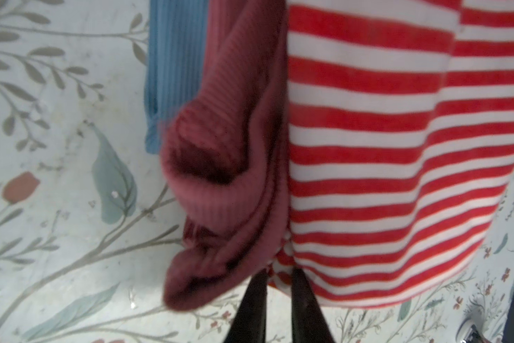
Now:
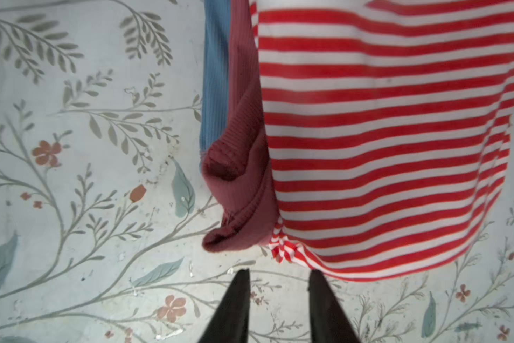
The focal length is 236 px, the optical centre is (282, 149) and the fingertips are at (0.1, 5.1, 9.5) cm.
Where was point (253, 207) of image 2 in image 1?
[259, 224]
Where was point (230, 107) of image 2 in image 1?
[211, 40]
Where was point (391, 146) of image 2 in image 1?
[450, 128]
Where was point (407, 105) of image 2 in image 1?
[477, 71]
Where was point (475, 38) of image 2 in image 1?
out of view
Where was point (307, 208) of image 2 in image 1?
[343, 221]
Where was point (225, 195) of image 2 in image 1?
[213, 207]
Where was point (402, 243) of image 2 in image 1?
[433, 253]
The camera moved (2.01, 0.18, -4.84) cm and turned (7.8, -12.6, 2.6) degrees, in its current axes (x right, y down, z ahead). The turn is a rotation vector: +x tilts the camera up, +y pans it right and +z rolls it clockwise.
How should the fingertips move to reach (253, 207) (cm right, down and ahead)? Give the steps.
Same point in image 1: (259, 224)
Lens distortion: small
Corrected for the turn = (259, 224) rotated by (-7.8, 12.6, -2.6) degrees = (316, 262)
Parallax in x = 316 − 253 = 63 px
Pixels from centre = 316 − 282 = 34 px
Depth = (focal length × move right − pixels from centre × move ahead) ÷ parallax = (236 × 2.01 − 34 × (-4.84)) ÷ 63 = (474.36 − (-164.56)) ÷ 63 = 638.92 ÷ 63 = 10.1 cm
Right of the camera ≈ -1.3 cm
Down from the camera ≈ 2.3 cm
Offset = (right, down, depth) − fingertips = (-1.3, 2.3, 10.1) − (0.1, 5.1, 9.5) = (-1.4, -2.8, 0.6) cm
Would closing now pinch that exact spot? no
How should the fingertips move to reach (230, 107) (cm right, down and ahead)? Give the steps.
Same point in image 1: (211, 40)
Lens distortion: small
Corrected for the turn = (211, 40) rotated by (-7.8, 12.6, -2.6) degrees = (263, 82)
Parallax in x = 263 − 230 = 33 px
Pixels from centre = 263 − 282 = -19 px
Depth = (focal length × move right − pixels from centre × move ahead) ÷ parallax = (236 × 2.01 − (-19) × (-4.84)) ÷ 33 = (474.36 − 91.96) ÷ 33 = 382.4 ÷ 33 = 11.6 cm
Right of the camera ≈ -2.6 cm
Down from the camera ≈ -1.9 cm
Offset = (right, down, depth) − fingertips = (-2.6, -1.9, 11.6) − (0.1, 5.1, 9.5) = (-2.7, -7.0, 2.1) cm
Would closing now pinch that exact spot? no
